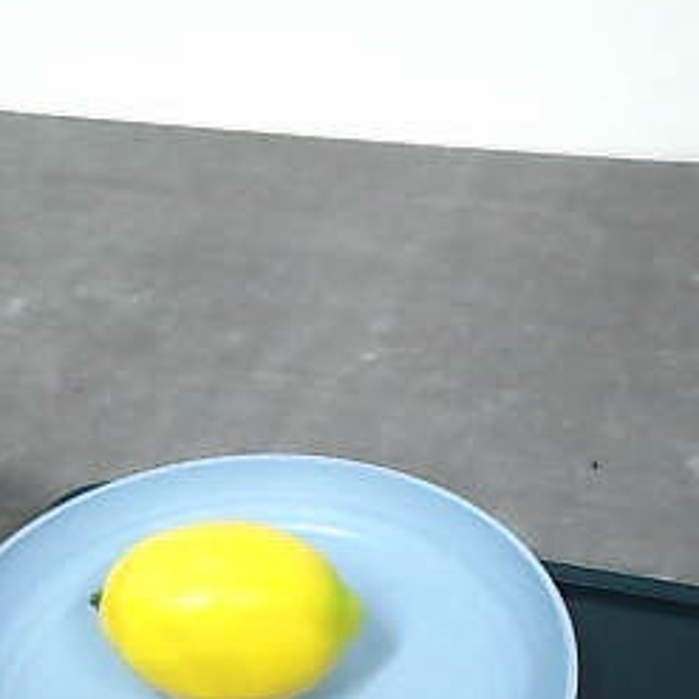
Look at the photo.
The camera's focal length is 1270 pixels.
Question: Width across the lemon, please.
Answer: approx. 0.065 m

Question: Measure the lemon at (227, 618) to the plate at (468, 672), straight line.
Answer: approx. 0.084 m

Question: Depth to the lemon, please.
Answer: approx. 0.362 m

